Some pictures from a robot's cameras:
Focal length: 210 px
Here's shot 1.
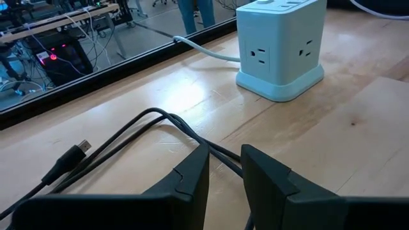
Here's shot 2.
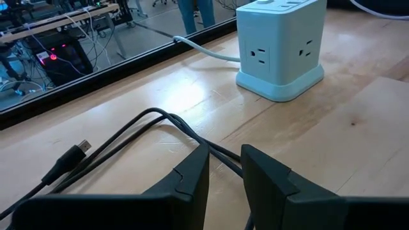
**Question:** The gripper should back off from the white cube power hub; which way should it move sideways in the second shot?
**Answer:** Left

